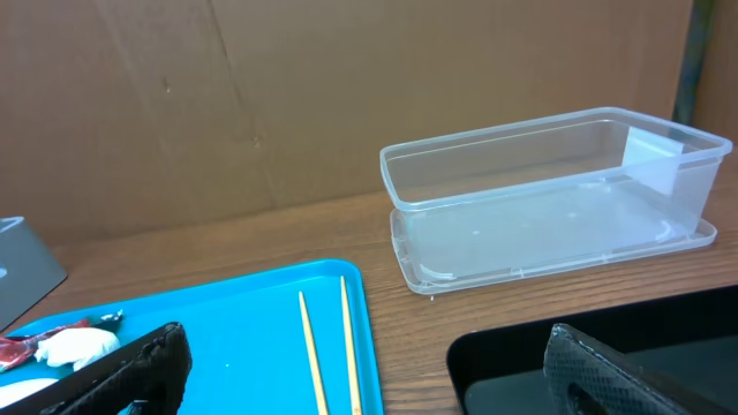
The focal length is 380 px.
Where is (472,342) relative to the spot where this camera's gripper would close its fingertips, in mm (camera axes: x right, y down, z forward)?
(78, 65, 176)

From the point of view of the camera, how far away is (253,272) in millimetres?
480

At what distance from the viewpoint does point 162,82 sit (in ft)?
1.784

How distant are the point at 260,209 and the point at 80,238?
0.330 m

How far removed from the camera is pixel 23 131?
57.0 cm

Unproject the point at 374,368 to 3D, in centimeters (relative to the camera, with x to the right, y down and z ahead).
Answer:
(0.7, 12.6, 28.9)

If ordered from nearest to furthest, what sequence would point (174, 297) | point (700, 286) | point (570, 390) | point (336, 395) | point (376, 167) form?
1. point (570, 390)
2. point (336, 395)
3. point (700, 286)
4. point (174, 297)
5. point (376, 167)

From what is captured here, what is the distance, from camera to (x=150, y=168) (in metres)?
0.605

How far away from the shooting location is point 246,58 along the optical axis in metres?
0.535

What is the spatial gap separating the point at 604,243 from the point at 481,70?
30.8 cm

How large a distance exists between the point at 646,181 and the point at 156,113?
63.0 cm

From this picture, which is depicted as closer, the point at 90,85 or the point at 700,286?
the point at 700,286

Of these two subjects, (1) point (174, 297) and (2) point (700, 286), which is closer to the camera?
(2) point (700, 286)

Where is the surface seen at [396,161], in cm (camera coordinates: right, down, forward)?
(3.9, -5.6, 48.0)

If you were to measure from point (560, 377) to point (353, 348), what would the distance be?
257mm

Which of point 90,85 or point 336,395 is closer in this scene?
point 336,395

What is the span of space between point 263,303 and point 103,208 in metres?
0.416

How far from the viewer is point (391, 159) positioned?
477mm

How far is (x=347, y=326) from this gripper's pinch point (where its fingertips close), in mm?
268

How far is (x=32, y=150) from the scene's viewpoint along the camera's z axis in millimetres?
583

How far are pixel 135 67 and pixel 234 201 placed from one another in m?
0.243

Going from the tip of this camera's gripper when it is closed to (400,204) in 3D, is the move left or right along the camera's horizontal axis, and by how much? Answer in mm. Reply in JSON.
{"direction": "right", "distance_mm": 32}

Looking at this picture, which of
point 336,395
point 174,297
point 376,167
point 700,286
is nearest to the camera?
point 336,395

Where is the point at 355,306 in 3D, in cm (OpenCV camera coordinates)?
(-1.0, 10.1, 37.7)

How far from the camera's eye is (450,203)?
0.331 meters

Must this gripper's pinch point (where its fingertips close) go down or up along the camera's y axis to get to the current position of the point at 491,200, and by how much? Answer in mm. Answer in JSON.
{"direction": "up", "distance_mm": 40}

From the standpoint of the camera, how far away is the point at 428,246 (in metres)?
0.365
